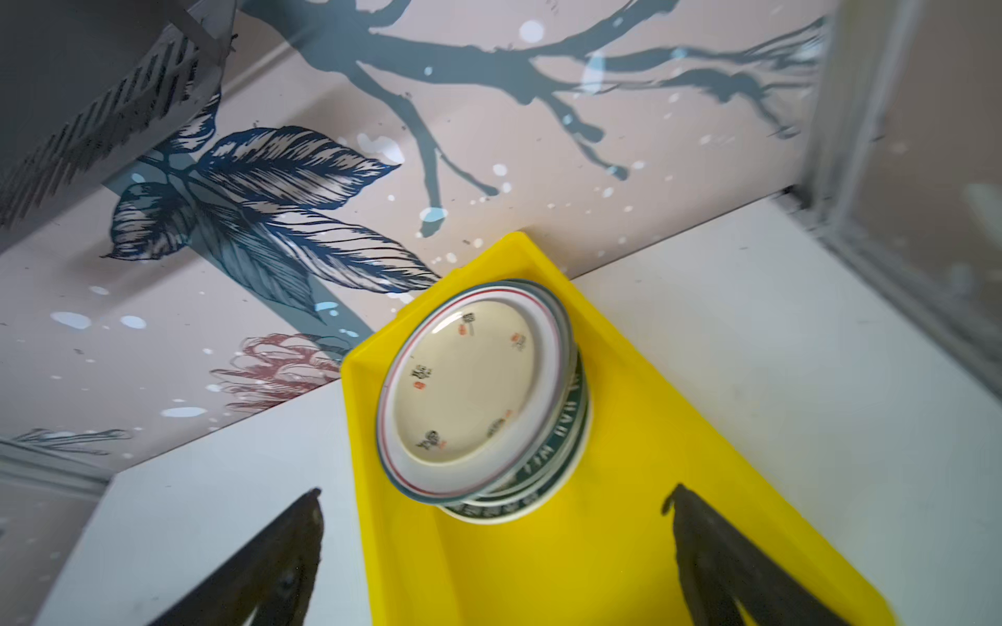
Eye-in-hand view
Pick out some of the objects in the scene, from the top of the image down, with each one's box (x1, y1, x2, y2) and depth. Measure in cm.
1. yellow plastic bin: [342, 233, 894, 626], 27.4 cm
2. white plate: [377, 284, 571, 503], 26.7 cm
3. white plate: [391, 299, 535, 463], 33.4 cm

